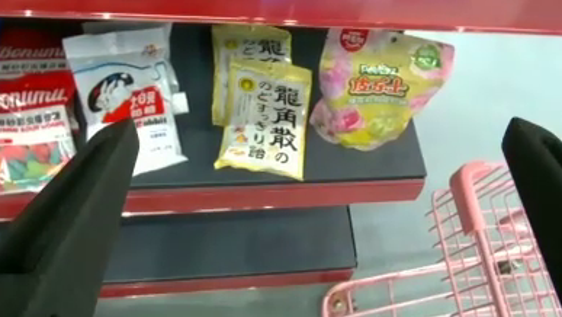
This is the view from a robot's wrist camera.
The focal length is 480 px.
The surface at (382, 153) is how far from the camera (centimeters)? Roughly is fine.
Estimated at 76 cm.
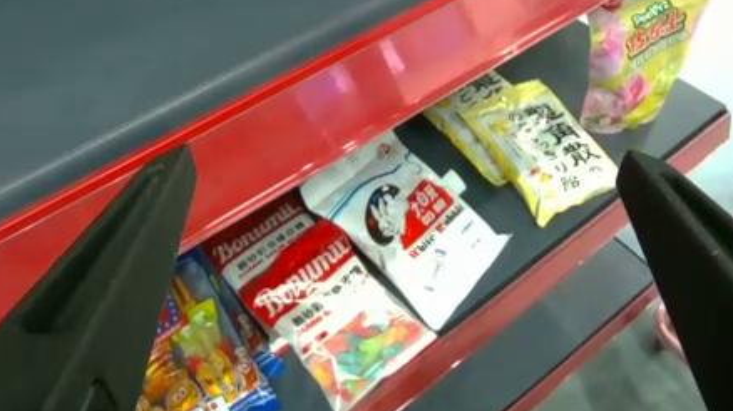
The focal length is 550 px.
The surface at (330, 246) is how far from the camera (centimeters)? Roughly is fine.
Estimated at 58 cm.
